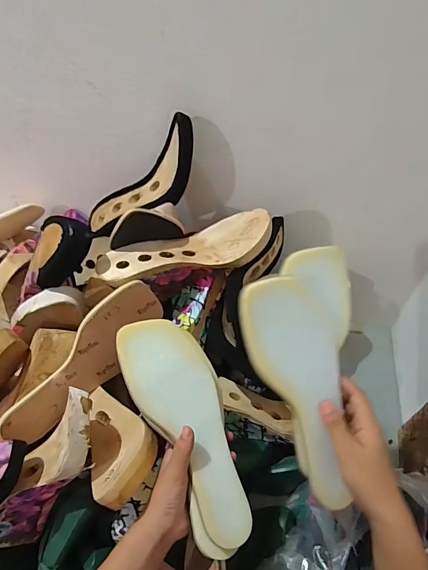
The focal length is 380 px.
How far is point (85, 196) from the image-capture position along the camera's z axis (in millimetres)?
697

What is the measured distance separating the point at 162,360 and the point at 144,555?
191 mm

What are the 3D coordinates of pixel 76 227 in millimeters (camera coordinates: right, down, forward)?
(-155, -58, 460)

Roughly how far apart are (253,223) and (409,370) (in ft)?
1.312

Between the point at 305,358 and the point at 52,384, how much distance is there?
30.4 centimetres

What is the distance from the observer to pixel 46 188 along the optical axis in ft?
2.317

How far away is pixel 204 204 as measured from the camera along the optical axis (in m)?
0.663

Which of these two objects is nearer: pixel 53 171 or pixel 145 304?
pixel 145 304

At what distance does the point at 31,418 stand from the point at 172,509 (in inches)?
8.41

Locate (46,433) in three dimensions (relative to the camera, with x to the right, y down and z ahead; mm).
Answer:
(-207, 187, 449)

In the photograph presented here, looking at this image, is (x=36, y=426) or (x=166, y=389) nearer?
(x=166, y=389)

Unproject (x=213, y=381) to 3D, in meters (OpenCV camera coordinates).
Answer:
(-0.001, 0.108, 0.401)

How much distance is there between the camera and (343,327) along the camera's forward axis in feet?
1.278

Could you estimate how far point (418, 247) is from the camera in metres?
0.648

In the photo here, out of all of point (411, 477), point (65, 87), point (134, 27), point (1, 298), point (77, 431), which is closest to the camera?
point (77, 431)

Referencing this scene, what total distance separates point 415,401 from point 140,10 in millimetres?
663

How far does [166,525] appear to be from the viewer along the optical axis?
334 millimetres

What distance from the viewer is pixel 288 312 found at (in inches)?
14.56

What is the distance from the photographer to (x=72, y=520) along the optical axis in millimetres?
405

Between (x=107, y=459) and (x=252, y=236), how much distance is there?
1.110 ft

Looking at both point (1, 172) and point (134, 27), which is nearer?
point (134, 27)

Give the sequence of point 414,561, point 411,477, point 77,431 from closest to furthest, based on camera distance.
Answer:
point 414,561 → point 77,431 → point 411,477

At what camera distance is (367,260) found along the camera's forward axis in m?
0.679
